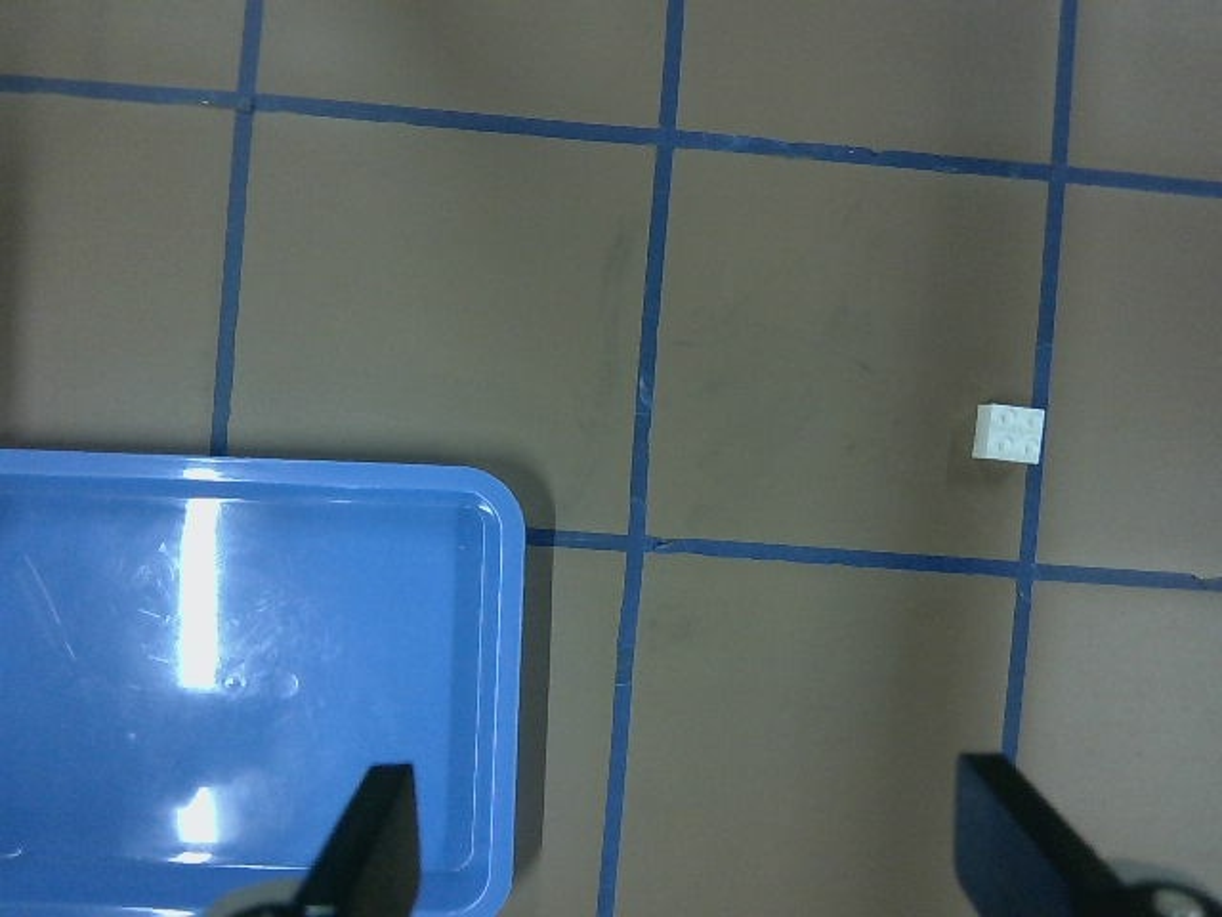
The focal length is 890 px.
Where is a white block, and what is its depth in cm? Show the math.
Pixel: (1007, 430)
Opposite edges: (977, 429), (1041, 437)
Size in pixels = √((1041 − 977)² + (437 − 429)²) = 64 px
True size ≈ 3.7 cm
Distance from the camera = focal length × true size / size in pixels = 890 × 3.7 / 64 = 51.5 cm
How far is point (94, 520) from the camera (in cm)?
50.8
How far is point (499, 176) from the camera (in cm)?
51.5
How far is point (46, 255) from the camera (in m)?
0.504
